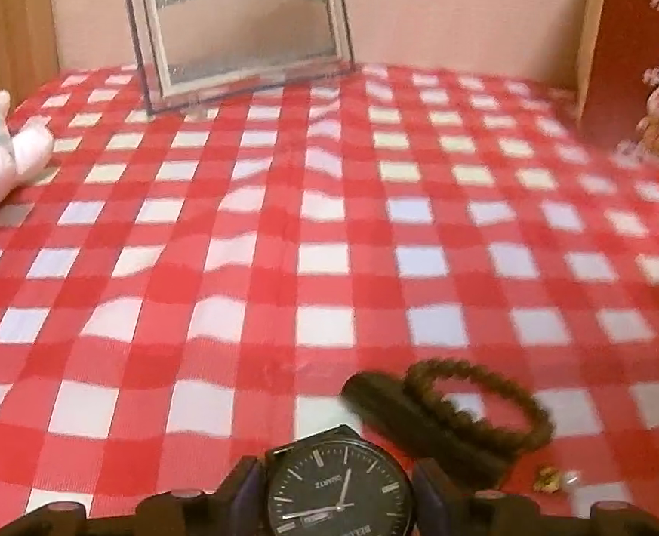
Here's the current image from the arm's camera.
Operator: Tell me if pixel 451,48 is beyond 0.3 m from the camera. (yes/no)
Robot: Yes
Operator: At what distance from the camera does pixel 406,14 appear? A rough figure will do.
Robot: 0.59 m
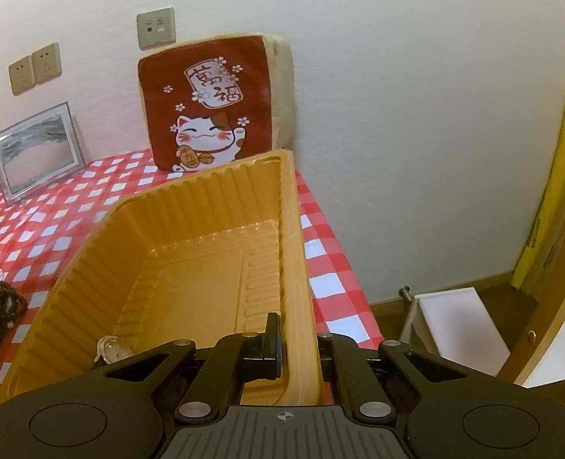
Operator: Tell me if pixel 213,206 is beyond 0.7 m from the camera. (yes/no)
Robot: No
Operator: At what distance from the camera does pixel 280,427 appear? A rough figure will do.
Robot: 0.05 m
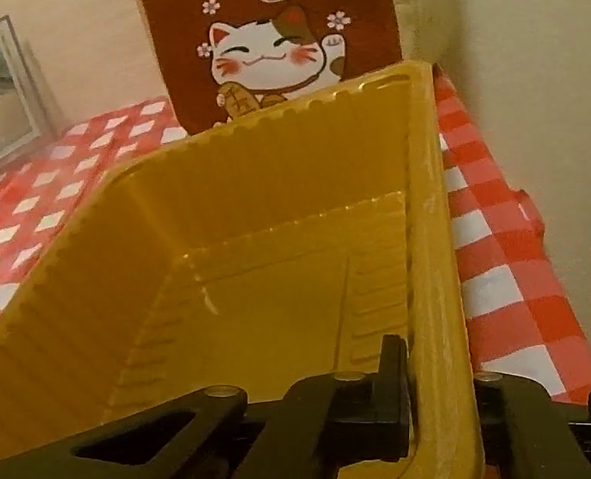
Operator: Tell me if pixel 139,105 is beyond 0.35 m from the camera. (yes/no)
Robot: Yes
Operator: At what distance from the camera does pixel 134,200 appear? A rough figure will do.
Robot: 0.33 m
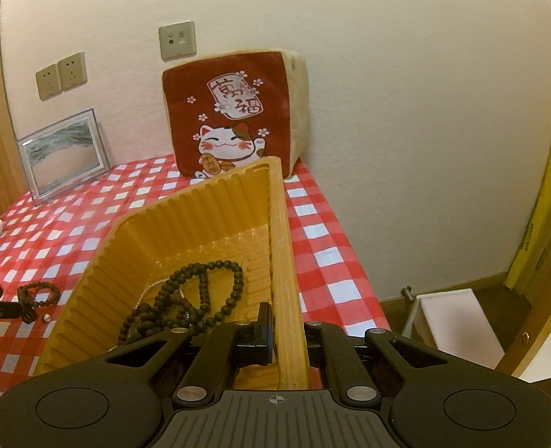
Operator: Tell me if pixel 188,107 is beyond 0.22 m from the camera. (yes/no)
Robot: Yes
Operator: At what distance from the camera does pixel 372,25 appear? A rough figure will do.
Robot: 0.58 m
